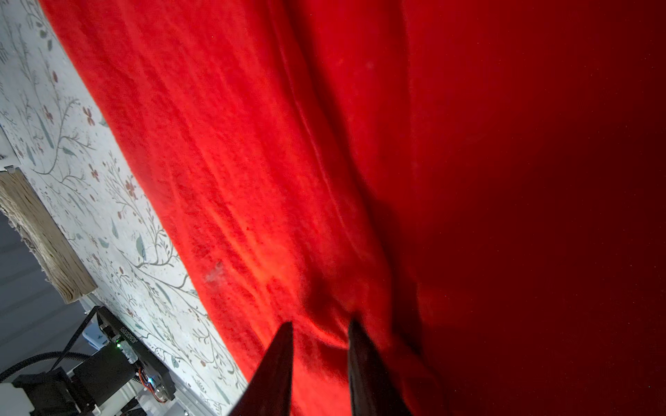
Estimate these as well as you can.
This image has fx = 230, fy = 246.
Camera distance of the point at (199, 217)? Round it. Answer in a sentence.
The distance from the camera to the point at (199, 217) is 4 in.
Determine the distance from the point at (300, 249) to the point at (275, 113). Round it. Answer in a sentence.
The direct distance between the point at (300, 249) and the point at (275, 113) works out to 2 in.
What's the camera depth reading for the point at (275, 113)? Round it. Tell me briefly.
The point at (275, 113) is at a depth of 3 in.
